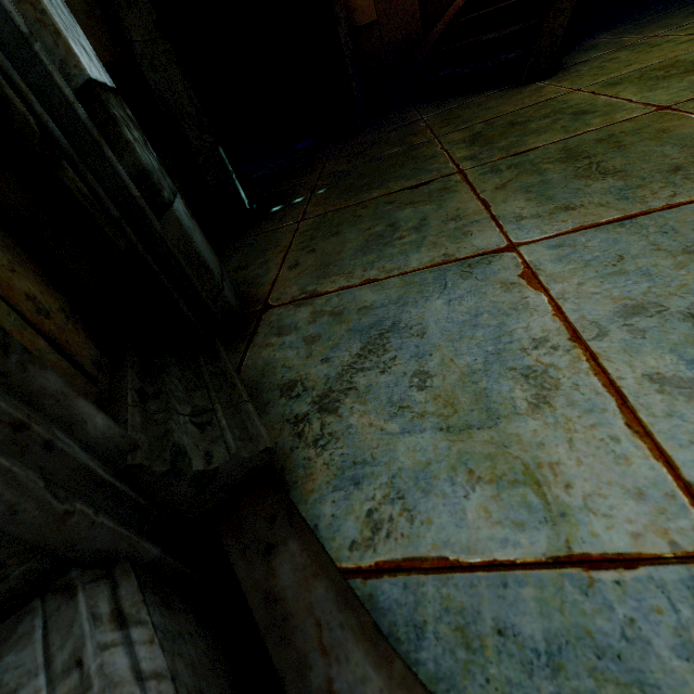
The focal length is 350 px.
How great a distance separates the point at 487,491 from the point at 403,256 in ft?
3.76

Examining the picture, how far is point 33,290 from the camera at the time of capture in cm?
88

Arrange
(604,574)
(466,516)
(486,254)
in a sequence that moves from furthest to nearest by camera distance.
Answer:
1. (486,254)
2. (466,516)
3. (604,574)

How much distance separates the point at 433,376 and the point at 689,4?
626 cm

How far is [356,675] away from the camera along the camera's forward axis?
0.55 metres

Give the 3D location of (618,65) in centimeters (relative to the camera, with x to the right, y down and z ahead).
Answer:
(233, -241, 297)

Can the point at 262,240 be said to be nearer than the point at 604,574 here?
No

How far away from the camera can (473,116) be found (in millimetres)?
3236

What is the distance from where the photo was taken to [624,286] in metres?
1.04

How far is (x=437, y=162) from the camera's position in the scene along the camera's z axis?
99.7 inches

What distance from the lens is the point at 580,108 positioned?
242cm

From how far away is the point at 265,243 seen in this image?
238cm

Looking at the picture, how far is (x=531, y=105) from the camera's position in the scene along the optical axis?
2.88 m

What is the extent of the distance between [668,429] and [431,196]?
5.68 ft

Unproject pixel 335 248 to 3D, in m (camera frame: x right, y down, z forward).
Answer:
(-0.06, -0.55, 1.93)

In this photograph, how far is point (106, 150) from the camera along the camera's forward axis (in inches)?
41.8

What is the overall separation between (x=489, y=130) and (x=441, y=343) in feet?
8.12

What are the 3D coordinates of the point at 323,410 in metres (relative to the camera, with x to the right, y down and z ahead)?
(-0.07, 0.19, 1.04)

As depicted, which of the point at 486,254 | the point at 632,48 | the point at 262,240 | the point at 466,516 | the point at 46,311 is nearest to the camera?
the point at 466,516

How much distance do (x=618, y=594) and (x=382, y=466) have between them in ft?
1.52

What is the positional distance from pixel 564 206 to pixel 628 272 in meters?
0.57

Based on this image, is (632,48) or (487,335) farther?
(632,48)

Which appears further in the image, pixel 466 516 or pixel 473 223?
pixel 473 223
